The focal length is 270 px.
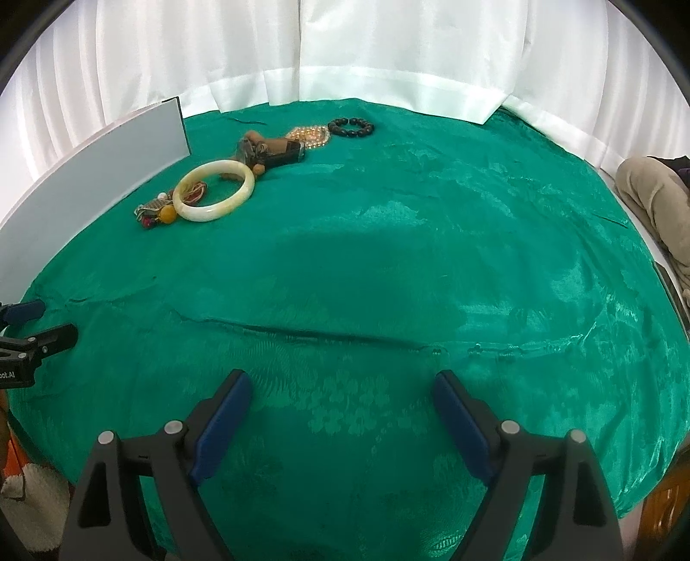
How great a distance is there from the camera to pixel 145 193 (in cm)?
24.6

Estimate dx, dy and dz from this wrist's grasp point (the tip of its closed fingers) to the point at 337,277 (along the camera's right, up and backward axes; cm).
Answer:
(-0.4, 4.8, -3.1)

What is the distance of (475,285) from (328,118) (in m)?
0.410

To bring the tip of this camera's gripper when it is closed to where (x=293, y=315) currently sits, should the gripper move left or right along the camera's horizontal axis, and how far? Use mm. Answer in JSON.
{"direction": "left", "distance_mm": 27}

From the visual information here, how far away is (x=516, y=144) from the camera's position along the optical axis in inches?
15.24

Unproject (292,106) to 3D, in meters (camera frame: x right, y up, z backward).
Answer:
(-0.111, 0.423, -0.480)

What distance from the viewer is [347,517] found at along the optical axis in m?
0.083

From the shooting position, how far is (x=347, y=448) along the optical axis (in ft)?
0.337

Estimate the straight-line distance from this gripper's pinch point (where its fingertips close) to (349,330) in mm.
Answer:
21

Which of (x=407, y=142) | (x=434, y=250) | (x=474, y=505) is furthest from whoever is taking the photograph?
(x=407, y=142)

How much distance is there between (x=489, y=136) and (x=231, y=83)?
1.960 feet

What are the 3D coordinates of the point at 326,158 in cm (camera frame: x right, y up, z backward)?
(-1.8, 15.5, -27.3)

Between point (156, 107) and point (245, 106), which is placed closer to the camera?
point (156, 107)

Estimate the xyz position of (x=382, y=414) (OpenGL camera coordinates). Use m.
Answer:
(0.018, -0.053, -0.112)

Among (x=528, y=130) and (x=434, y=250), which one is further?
(x=528, y=130)

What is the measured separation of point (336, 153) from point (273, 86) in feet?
1.331

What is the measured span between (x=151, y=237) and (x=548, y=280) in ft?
1.091

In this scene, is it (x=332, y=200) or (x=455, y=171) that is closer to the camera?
(x=332, y=200)

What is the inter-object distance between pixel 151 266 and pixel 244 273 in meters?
0.084

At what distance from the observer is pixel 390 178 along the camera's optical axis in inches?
9.60

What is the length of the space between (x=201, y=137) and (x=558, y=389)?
1.960 feet

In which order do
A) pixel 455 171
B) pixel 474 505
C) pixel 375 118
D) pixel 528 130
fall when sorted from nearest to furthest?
pixel 474 505, pixel 455 171, pixel 375 118, pixel 528 130

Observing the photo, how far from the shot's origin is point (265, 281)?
0.519 ft

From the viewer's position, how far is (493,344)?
0.434ft

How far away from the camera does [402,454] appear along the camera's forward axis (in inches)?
3.96

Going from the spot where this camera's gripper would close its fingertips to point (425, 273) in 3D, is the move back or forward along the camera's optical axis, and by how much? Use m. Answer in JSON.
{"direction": "forward", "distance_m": 0.034}

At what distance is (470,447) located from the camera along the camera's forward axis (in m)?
0.070
